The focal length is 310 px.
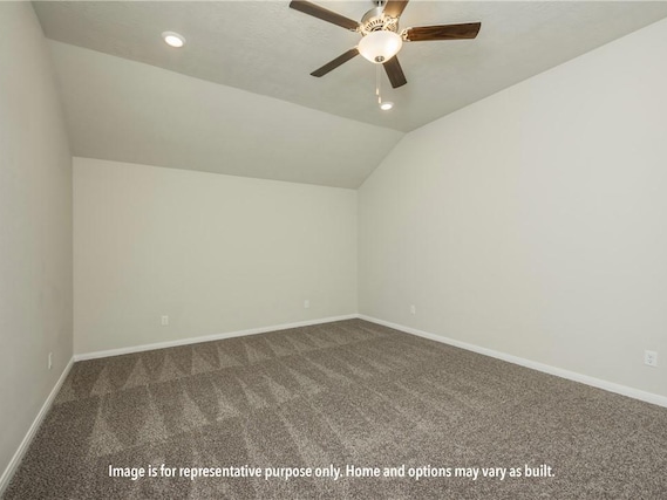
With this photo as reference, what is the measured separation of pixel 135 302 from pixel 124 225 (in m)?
0.96

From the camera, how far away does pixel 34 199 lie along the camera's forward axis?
220 cm

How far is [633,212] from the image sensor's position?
242cm

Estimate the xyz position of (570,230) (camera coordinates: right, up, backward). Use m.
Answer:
(2.20, 0.18, -2.78)

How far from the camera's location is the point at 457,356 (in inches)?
135

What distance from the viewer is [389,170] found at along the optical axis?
4813 millimetres

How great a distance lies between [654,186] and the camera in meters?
2.31

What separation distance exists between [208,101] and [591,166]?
379cm

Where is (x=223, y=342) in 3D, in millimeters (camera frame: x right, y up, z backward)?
(-1466, -1240, -4143)

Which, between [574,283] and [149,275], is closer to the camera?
[574,283]

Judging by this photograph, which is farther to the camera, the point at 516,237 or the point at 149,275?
the point at 149,275

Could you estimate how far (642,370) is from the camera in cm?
238

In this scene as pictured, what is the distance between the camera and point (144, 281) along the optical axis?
12.8ft

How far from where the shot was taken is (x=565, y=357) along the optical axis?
2832mm

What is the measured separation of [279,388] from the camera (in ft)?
9.00

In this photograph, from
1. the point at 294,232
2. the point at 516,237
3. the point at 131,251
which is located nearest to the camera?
the point at 516,237

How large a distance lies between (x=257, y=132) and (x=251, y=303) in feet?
7.87

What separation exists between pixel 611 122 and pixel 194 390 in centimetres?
428

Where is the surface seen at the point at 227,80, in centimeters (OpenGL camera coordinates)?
(-105, 170, -309)

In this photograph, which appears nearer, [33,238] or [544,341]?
[33,238]

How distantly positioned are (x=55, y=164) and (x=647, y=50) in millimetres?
5017

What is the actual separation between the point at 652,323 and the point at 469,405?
1.57 m

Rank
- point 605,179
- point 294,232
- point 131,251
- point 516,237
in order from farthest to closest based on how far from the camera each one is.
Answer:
point 294,232 > point 131,251 > point 516,237 > point 605,179
